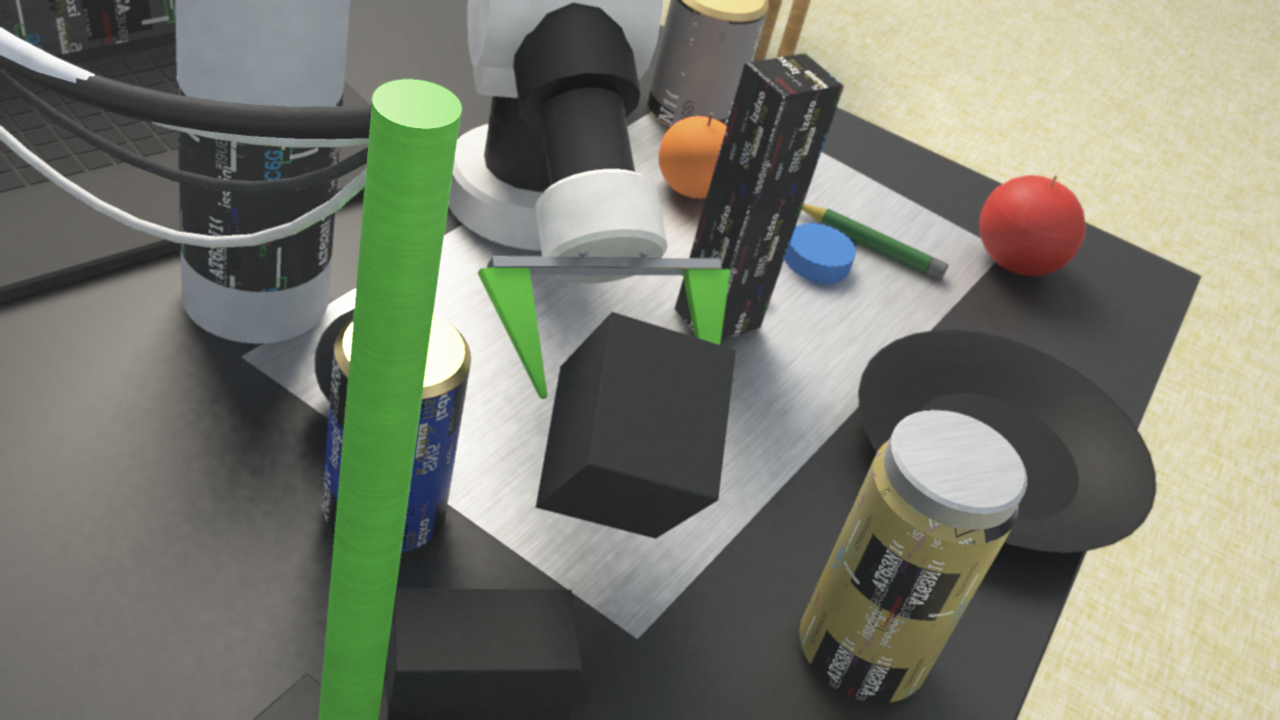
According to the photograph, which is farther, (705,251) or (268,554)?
(705,251)

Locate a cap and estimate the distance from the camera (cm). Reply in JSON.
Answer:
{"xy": [820, 253], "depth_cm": 98.4}

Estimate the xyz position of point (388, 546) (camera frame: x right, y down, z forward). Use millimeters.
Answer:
(-90, 67, 496)

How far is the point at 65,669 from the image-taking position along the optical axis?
2.099 feet

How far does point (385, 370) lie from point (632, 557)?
0.349 meters

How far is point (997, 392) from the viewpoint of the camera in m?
0.924

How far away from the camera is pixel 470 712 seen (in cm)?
65.7

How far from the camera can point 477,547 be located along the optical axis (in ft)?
2.437

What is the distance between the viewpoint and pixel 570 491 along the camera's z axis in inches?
26.30

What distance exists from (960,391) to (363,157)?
597 mm

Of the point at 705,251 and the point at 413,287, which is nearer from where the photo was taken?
the point at 413,287

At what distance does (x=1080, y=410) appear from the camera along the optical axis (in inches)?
35.97

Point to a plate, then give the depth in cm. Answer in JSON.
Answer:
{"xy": [1038, 417], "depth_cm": 91.5}

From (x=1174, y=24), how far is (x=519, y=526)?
10.446 feet

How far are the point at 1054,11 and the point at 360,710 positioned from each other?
10.449 ft

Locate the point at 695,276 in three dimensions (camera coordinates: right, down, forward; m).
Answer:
(0.030, -0.044, 0.733)

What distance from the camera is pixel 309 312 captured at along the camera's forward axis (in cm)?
83.1

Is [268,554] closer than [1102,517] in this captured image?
Yes

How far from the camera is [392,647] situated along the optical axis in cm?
64.6
